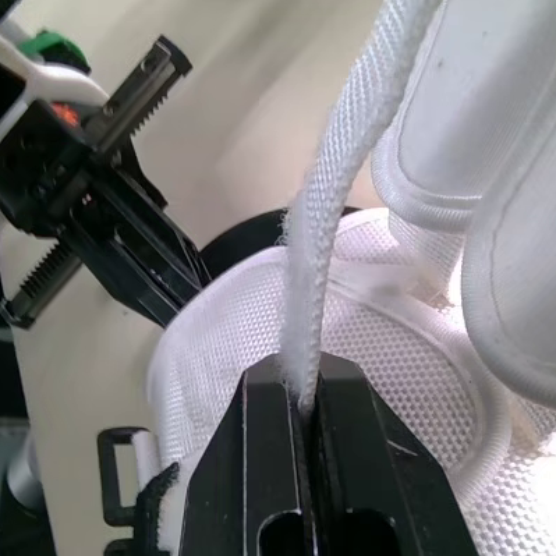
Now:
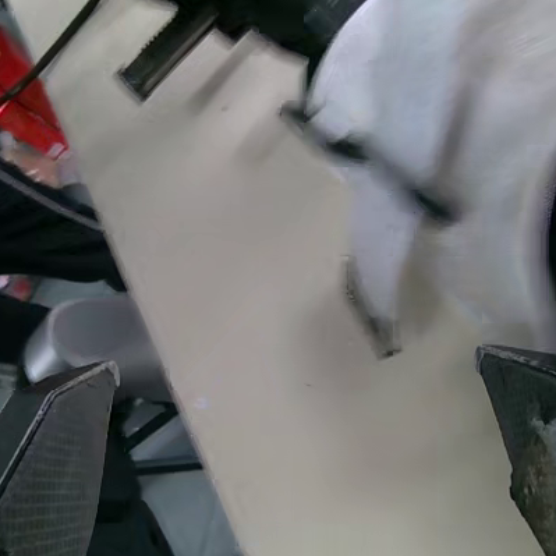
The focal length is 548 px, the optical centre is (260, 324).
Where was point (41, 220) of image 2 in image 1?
hidden
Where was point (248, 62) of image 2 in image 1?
hidden
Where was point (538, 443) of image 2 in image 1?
on the gripper
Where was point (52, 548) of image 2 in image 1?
on the gripper
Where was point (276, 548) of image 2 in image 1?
out of view
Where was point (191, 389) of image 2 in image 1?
out of view
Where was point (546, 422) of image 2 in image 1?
on the gripper
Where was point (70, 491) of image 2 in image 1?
on the gripper
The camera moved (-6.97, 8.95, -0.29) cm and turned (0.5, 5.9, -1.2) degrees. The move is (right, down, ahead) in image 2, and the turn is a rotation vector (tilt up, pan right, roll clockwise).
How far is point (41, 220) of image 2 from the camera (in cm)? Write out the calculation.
Match in image 1: hidden, so can't triangulate
Depth by eye: about 88.0 cm
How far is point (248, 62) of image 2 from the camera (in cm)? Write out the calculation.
Match in image 1: hidden, so can't triangulate
Depth by eye: about 25.0 cm
